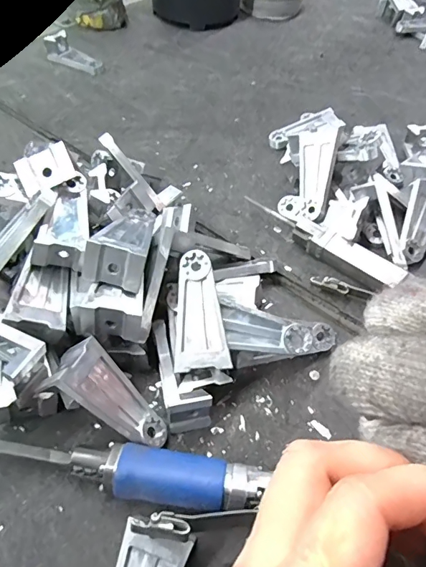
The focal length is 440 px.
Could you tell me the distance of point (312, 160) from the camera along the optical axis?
456 mm

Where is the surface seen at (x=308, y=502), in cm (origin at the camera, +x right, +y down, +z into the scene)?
(2.7, 6.2, 12.4)

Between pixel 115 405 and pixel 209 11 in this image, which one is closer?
pixel 115 405

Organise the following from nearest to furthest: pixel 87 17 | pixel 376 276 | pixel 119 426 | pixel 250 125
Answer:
pixel 119 426 < pixel 376 276 < pixel 250 125 < pixel 87 17

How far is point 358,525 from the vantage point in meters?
0.107

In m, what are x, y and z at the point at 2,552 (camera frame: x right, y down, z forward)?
(-0.140, 0.179, 0.291)

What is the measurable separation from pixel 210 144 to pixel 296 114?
0.146 meters

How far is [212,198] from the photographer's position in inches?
19.76

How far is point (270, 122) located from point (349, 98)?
0.153 meters

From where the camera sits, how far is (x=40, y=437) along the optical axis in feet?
1.093

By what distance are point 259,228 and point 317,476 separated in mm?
369

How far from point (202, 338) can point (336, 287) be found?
0.493ft

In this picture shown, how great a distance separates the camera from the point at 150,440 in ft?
1.055

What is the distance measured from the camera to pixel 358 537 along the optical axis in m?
0.105

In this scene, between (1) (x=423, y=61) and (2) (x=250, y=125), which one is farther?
(1) (x=423, y=61)

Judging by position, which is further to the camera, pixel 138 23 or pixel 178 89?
pixel 138 23

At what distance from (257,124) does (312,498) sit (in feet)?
1.842

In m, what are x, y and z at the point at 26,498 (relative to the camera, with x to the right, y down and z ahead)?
(-0.132, 0.153, 0.311)

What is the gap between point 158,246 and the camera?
0.357 meters

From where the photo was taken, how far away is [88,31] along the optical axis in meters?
0.761

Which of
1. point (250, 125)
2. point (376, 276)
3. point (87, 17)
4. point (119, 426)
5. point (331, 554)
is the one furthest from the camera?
point (87, 17)

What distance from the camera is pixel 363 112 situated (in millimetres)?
637

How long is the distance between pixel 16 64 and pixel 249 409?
0.650 meters
